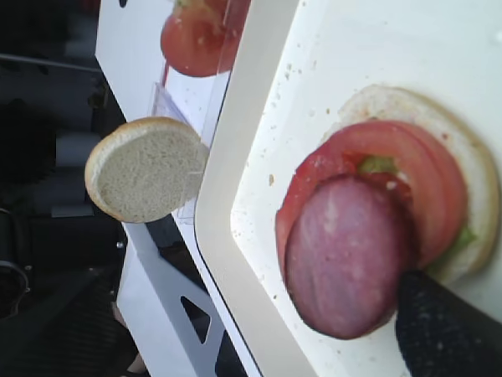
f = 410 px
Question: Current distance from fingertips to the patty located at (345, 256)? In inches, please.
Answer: 1.3 inches

